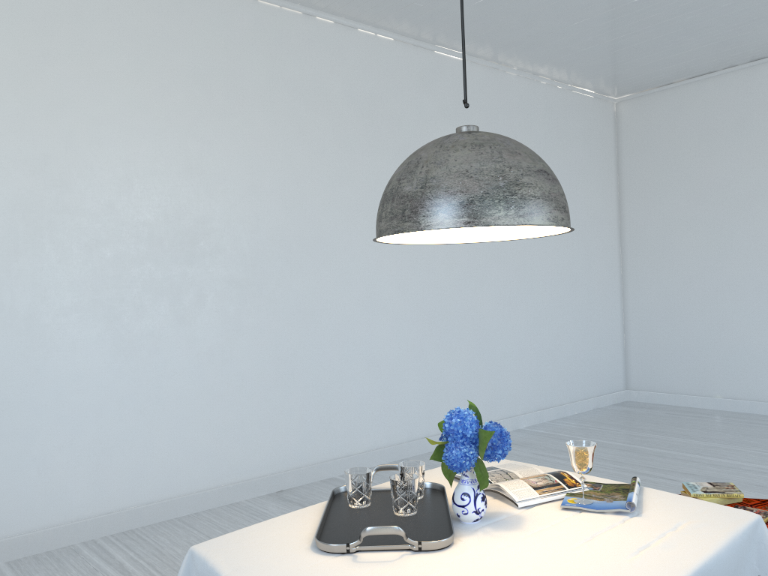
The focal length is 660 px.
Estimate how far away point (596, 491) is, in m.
2.20
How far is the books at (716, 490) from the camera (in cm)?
260.7
